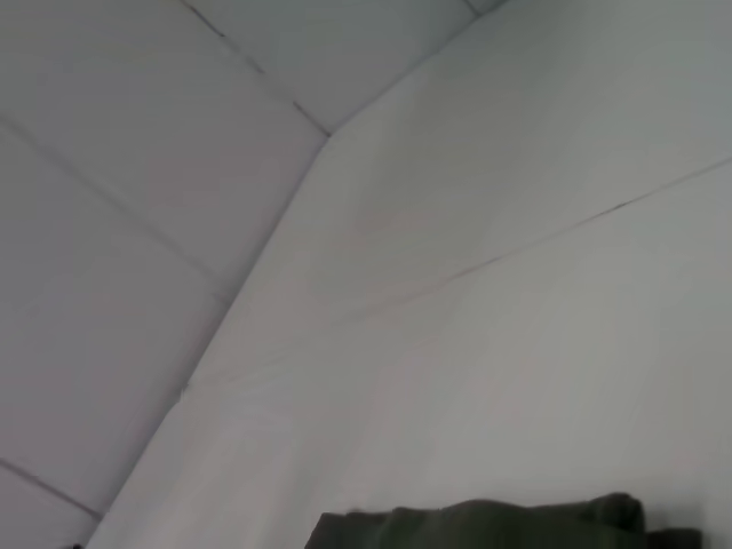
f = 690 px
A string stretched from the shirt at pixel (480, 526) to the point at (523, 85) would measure 566 mm.
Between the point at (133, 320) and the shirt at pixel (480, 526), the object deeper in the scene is the point at (133, 320).
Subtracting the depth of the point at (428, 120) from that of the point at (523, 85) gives -172 mm.
